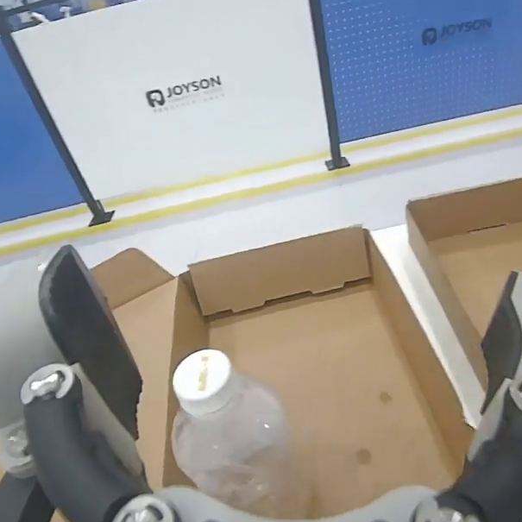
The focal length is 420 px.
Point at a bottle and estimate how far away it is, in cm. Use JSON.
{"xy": [232, 443], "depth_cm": 21.7}
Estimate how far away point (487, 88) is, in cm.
233.5
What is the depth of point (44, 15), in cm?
196.6
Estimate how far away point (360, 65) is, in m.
2.175
